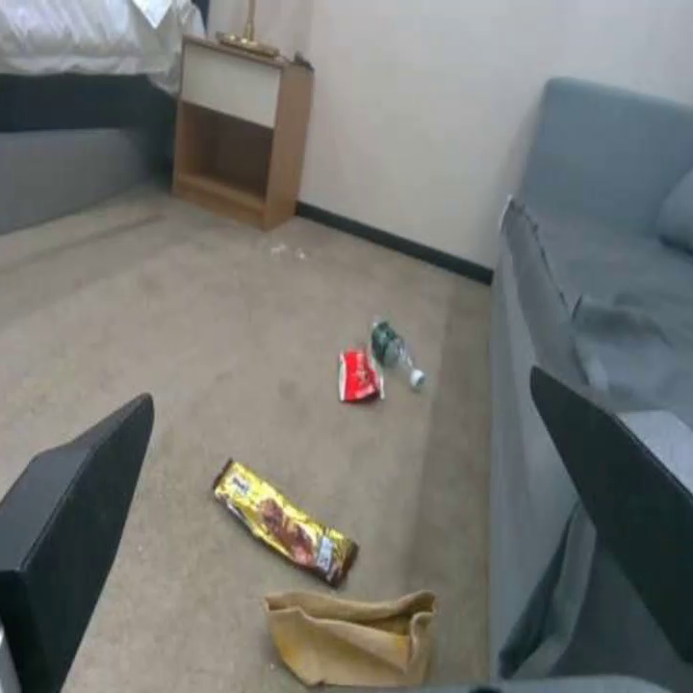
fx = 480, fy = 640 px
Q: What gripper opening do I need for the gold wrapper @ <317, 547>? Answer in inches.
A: ~2.4 in
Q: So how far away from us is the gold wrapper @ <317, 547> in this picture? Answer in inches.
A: ~24.5 in
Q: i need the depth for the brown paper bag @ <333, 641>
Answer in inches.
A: ~19.3 in
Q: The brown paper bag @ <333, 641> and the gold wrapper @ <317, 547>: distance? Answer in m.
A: ~0.136 m
